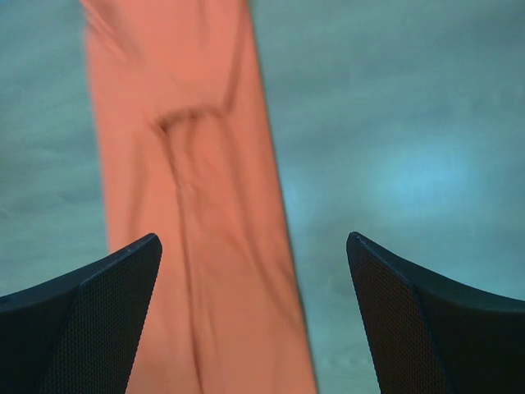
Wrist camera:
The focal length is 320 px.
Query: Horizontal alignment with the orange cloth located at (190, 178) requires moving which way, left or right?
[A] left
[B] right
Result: [A]
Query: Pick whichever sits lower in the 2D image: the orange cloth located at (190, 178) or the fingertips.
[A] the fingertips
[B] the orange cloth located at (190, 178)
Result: [A]
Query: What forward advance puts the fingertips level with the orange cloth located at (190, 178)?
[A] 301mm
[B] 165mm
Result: [B]
